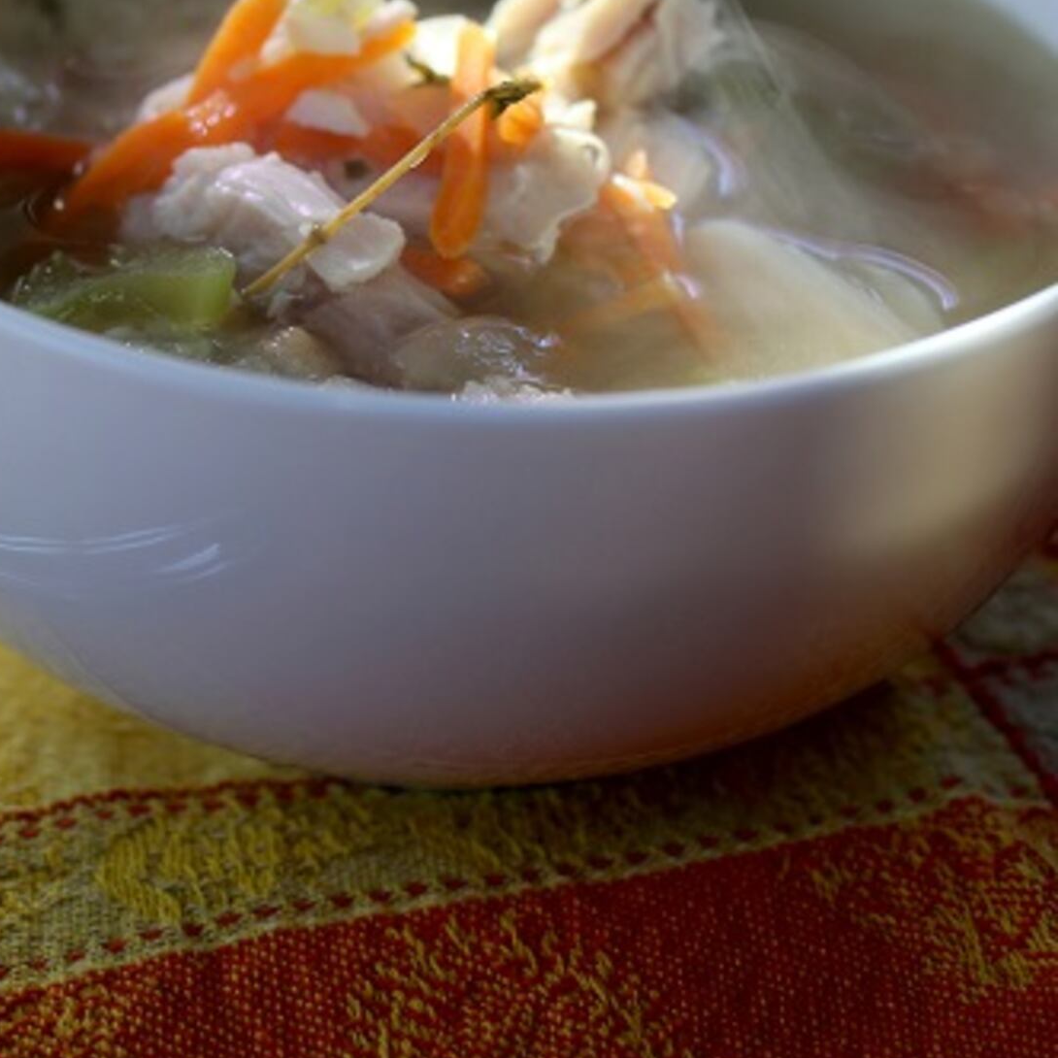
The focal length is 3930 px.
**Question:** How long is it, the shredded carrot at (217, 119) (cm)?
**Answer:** Roughly 4.5 cm

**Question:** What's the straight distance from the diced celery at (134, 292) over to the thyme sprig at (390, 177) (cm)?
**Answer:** Roughly 3.0 cm

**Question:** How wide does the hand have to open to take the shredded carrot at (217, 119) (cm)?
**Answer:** Roughly 0.6 cm

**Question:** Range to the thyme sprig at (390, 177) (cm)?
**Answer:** Roughly 42.0 cm

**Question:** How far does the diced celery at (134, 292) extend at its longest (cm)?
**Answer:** Roughly 2.3 cm

